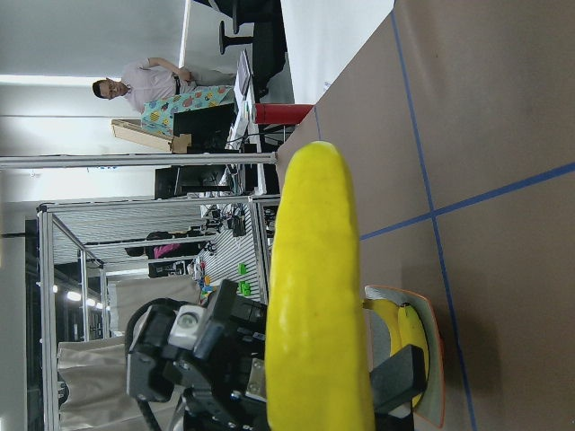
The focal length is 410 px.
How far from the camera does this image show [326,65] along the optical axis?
4.115 ft

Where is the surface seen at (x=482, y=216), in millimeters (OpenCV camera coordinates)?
(292, 4, 622)

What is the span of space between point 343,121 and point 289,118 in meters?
0.336

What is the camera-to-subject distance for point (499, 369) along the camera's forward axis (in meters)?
0.612

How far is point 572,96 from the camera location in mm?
478

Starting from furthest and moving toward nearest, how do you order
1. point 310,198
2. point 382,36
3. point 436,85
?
1. point 382,36
2. point 436,85
3. point 310,198

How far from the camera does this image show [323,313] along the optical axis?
0.165 m

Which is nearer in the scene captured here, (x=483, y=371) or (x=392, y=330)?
(x=483, y=371)

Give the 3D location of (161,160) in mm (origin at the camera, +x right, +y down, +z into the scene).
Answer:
(-429, -183, 1408)

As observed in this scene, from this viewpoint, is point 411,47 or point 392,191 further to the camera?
point 392,191

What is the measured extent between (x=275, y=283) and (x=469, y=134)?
0.559 meters

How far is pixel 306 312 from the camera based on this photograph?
0.540ft

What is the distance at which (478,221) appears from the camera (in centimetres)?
62.9

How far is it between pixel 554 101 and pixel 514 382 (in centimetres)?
38.7

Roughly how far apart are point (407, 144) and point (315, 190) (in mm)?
651

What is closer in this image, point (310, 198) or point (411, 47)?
point (310, 198)

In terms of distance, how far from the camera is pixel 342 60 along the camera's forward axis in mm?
1142

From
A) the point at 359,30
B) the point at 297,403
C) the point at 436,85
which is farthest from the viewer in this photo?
the point at 359,30

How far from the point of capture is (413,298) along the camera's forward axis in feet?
2.316

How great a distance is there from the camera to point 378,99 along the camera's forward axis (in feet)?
2.838

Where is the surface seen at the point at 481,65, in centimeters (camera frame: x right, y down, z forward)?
(28.1, -21.6, 60.2)

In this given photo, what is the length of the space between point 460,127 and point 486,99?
6.3cm

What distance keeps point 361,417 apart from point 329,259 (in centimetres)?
5.9
